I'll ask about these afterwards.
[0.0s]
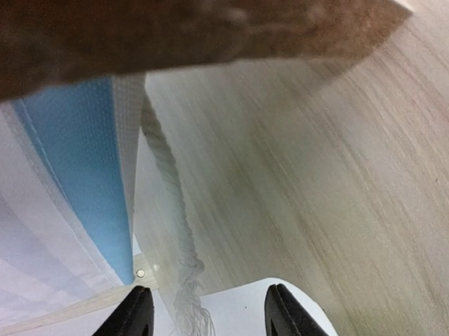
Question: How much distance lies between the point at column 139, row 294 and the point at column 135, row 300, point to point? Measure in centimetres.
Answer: approx. 0.6 centimeters

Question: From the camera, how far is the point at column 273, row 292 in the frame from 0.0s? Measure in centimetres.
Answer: approx. 9.0 centimeters

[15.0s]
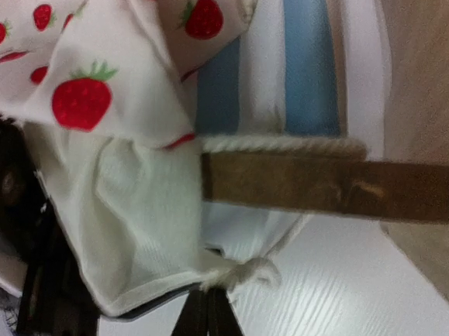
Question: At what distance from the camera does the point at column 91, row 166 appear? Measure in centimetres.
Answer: approx. 10.7 centimeters

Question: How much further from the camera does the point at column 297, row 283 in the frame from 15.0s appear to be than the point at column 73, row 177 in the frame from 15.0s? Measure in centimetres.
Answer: approx. 5.7 centimeters

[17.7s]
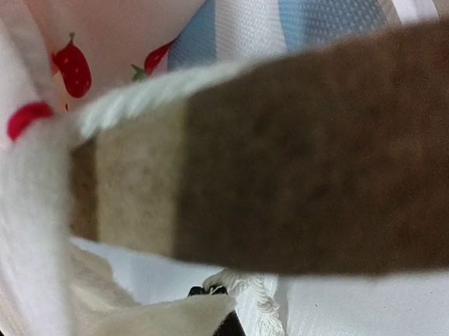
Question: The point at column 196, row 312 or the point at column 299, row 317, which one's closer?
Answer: the point at column 196, row 312

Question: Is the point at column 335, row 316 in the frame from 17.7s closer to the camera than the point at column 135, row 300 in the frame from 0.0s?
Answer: no

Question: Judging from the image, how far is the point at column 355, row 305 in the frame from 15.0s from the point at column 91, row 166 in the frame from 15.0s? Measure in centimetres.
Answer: approx. 17.7 centimeters

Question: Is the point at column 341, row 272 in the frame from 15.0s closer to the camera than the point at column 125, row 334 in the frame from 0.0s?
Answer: no

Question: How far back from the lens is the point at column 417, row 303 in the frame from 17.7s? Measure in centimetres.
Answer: approx. 8.9 centimeters

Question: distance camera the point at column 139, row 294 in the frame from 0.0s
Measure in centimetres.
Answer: approx. 8.5 centimeters

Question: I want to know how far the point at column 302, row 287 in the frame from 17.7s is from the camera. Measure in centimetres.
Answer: approx. 12.5 centimeters

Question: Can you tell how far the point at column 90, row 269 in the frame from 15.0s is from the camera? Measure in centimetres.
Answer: approx. 10.5 centimeters

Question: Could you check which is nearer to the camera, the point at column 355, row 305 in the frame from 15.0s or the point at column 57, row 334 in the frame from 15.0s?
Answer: the point at column 57, row 334 in the frame from 15.0s

